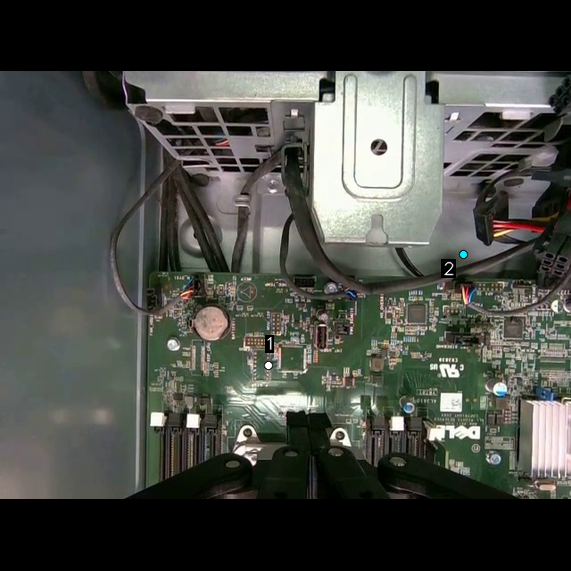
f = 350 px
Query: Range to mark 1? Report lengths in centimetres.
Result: 21.3 centimetres
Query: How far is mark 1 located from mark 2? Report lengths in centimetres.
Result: 14.2 centimetres
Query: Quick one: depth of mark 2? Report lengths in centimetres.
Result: 22.4 centimetres
